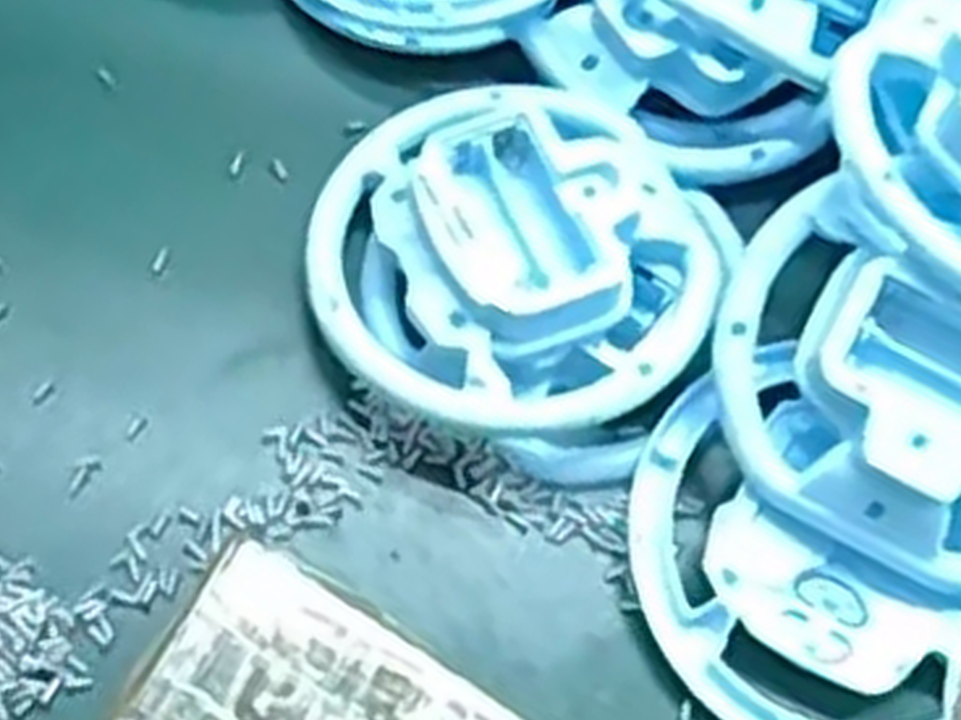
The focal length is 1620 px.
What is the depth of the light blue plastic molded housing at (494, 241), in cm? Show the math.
Endpoints: (303, 248), (737, 248)
Actual span: about 11.1 cm
Span in the image = 737 - 303 = 434 px
Depth = focal length * actual span / span in the image = 1620 * 11.1 / 434 = 41.4 cm
